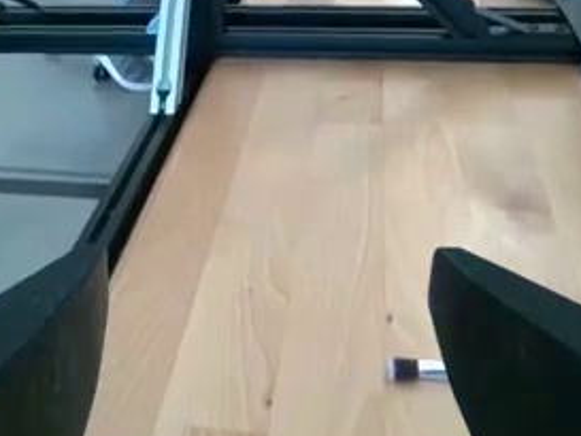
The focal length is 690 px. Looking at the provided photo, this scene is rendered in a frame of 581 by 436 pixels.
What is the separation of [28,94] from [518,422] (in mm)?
2521

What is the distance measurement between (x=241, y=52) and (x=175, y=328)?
0.32m

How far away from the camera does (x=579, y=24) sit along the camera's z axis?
563mm

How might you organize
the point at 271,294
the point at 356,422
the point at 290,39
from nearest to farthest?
the point at 356,422 < the point at 271,294 < the point at 290,39

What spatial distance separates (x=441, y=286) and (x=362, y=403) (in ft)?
0.68

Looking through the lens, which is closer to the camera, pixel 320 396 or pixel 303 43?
pixel 320 396

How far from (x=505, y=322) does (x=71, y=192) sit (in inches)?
75.16

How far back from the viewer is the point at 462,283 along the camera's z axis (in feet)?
0.33

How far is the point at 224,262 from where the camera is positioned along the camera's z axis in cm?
37.6

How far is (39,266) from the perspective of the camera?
164.1 cm

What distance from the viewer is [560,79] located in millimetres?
542

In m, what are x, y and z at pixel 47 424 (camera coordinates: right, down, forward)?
(-0.028, 0.024, 0.079)

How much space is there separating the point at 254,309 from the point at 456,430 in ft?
0.35

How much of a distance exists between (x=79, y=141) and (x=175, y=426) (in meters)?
1.94

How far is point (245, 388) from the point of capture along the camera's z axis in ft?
1.01

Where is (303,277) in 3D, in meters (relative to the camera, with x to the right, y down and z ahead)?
(0.005, 0.030, 0.365)

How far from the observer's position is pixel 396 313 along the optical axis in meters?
0.35

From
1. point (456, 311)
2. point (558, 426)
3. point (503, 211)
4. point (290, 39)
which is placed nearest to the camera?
point (558, 426)

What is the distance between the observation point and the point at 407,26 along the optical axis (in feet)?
1.94

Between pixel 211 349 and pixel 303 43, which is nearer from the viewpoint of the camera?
pixel 211 349

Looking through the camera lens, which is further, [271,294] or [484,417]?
[271,294]

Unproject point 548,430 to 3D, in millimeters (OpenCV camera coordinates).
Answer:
(28, 23, 83)

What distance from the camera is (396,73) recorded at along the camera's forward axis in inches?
21.85
